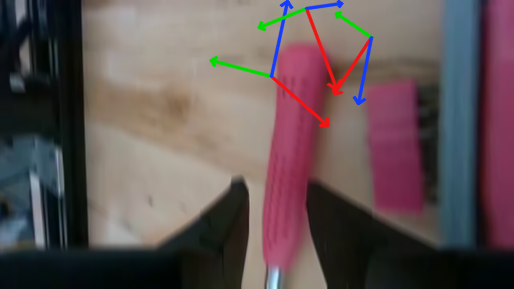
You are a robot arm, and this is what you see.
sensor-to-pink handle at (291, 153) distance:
5 inches
